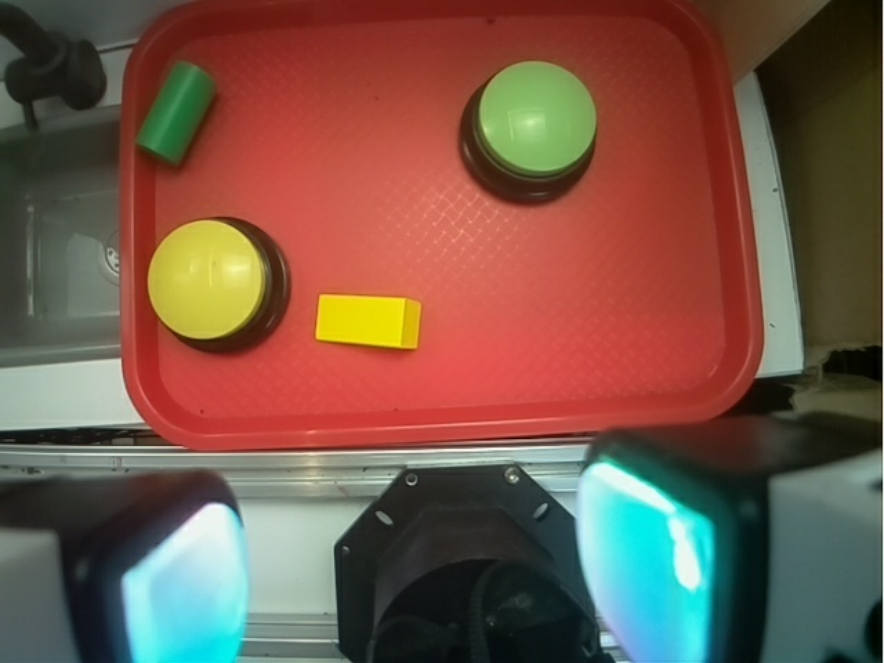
Input: For my lab report, what is the width of the wedge at (369, 322)?
1: 0.6 inches
2: 1.2 inches
Output: 2
Input: what length is the wedge at (369, 322)
1: 6.0 inches
2: 9.2 inches
3: 3.9 inches
4: 2.6 inches
Output: 4
Input: how far between the yellow button at (209, 281) and the wedge at (369, 322)
1: 1.2 inches
2: 3.8 inches
3: 6.9 inches
4: 2.1 inches
Output: 2
Input: How far back from the lens is the yellow button at (209, 281)?
1: 7.3 inches
2: 5.1 inches
3: 10.4 inches
Output: 3
